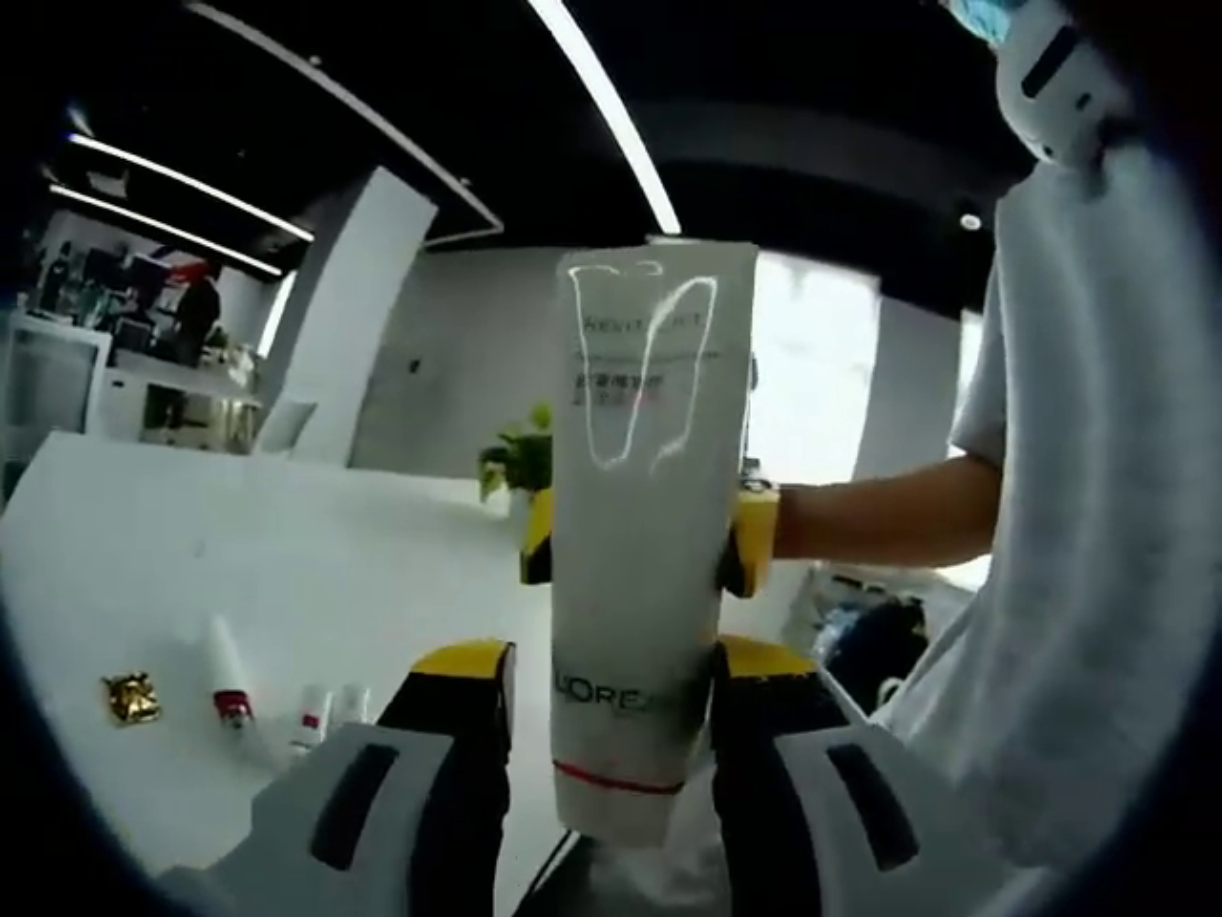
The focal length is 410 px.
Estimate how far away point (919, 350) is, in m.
2.095
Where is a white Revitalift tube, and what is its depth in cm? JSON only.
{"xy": [652, 402], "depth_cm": 9.1}
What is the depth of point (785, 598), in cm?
211.5
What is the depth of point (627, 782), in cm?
8.3
